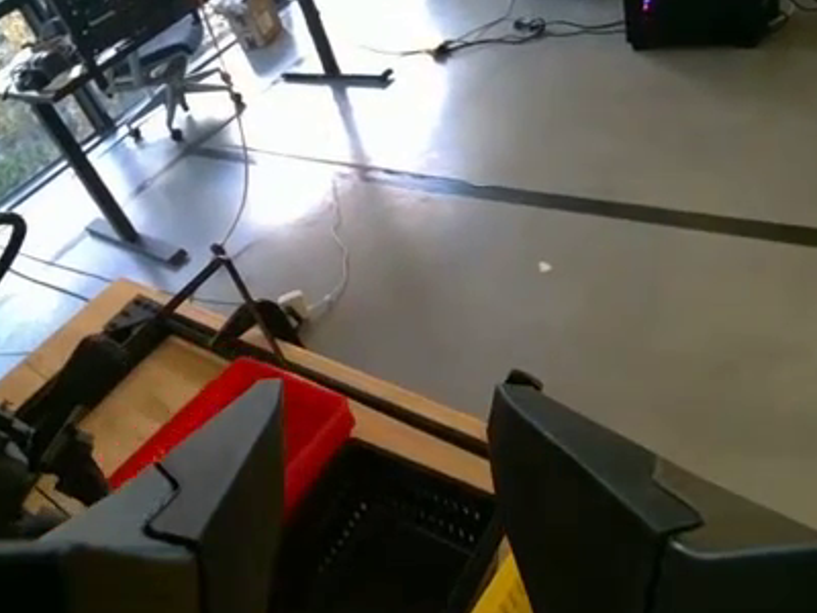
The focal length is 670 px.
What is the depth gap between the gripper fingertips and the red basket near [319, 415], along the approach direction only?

0.300m

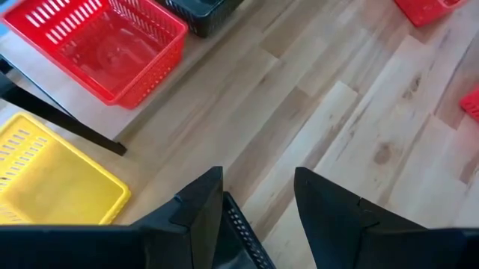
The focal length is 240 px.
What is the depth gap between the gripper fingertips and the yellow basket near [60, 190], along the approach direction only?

0.152m

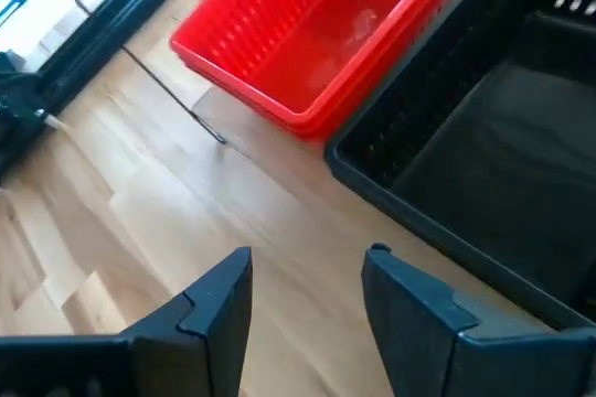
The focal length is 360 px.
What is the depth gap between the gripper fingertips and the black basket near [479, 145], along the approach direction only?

0.132m

